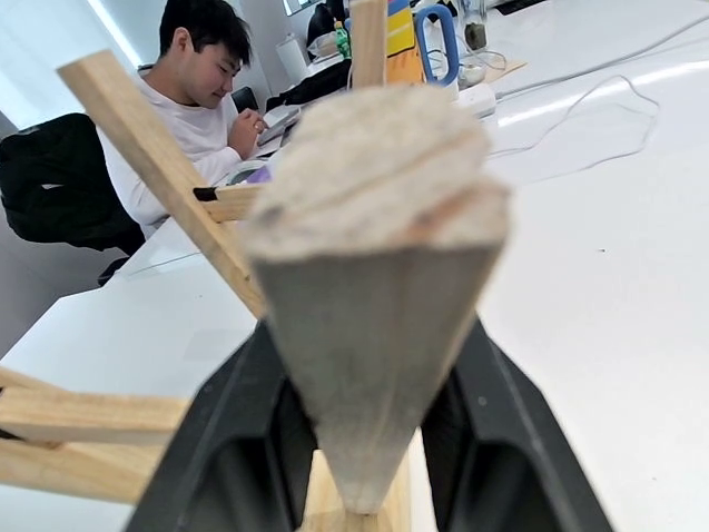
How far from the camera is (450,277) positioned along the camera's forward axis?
0.05 m

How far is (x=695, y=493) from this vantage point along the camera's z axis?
0.505 feet

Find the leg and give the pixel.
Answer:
[370,288]

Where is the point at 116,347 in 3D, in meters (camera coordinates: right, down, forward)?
(-0.332, 0.115, 0.472)

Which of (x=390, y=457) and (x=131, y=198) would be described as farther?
(x=131, y=198)

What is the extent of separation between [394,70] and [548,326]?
380 millimetres

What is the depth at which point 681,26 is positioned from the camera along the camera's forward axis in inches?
21.70

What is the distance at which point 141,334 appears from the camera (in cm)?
47.3

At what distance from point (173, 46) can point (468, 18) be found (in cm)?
74.9

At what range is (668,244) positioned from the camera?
0.26m

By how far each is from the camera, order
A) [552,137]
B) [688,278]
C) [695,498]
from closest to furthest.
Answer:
1. [695,498]
2. [688,278]
3. [552,137]

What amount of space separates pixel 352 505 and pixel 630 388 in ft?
0.62

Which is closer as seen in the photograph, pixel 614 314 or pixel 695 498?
pixel 695 498

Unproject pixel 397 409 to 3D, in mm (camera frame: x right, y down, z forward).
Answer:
(8, 26, 61)

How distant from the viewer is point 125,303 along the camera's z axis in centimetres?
57.0

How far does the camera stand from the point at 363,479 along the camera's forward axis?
91 mm

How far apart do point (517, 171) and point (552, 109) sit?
6.54 inches

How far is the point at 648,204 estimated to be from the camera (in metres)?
0.30
